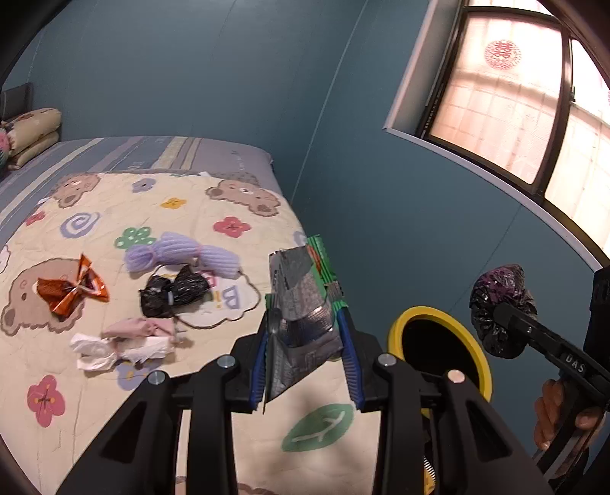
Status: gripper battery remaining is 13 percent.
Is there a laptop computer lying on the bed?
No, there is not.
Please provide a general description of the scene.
The scene shows a room with blue walls, a window, and a bed covered with a cream bedspread decorated with bears and flowers. Several crumpled or bundled items lie on the bed, and a bin stands beside it. In the foreground, a gripper holds a shiny packet, while a hand holds another gripping tool at the right.
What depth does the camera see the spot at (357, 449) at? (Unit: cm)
21.3 cm
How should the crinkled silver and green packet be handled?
Grip it gently from both sides and keep it steady so that it does not slip or tear.
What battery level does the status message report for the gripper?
The status message reports that the gripper battery is at 13 percent.
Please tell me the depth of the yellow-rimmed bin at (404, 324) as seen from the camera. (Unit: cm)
40.0 cm
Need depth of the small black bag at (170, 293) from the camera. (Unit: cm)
31.4 cm
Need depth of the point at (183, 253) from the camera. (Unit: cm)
36.2 cm
